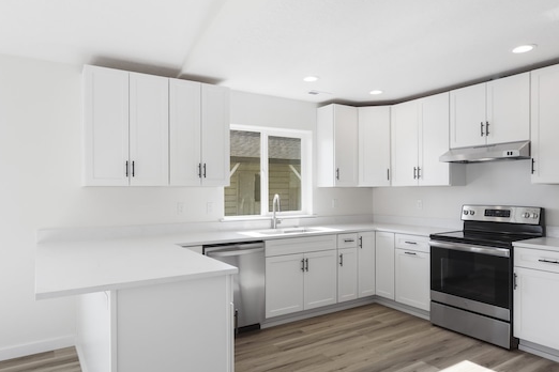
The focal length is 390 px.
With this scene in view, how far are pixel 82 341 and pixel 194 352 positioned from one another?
1.28 meters

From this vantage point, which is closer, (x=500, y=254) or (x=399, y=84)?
(x=500, y=254)

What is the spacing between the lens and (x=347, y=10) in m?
2.21

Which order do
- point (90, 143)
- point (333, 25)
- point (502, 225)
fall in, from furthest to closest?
point (502, 225), point (90, 143), point (333, 25)

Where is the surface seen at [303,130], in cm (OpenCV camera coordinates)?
(28, -65, 457)

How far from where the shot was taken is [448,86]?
392 centimetres

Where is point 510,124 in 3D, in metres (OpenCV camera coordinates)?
(1.99, -0.53, 3.36)

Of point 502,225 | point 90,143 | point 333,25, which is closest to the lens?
point 333,25

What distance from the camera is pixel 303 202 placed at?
4667 millimetres

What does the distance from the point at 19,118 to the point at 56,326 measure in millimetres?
1721

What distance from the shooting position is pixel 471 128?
12.0 ft

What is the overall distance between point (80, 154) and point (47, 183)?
35cm

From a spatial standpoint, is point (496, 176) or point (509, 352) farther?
point (496, 176)

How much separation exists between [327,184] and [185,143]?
179 centimetres

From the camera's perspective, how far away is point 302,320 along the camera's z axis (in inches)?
151

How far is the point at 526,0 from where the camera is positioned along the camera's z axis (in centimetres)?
215

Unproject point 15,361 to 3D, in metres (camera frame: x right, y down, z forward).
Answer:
(-2.04, 1.36, 2.92)

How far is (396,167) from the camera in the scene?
438 cm

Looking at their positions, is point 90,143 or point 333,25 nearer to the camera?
point 333,25

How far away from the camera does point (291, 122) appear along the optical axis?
4.47 m

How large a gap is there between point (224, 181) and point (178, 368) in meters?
1.98

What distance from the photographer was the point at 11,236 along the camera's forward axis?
3004mm

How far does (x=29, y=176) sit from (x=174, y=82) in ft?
4.56
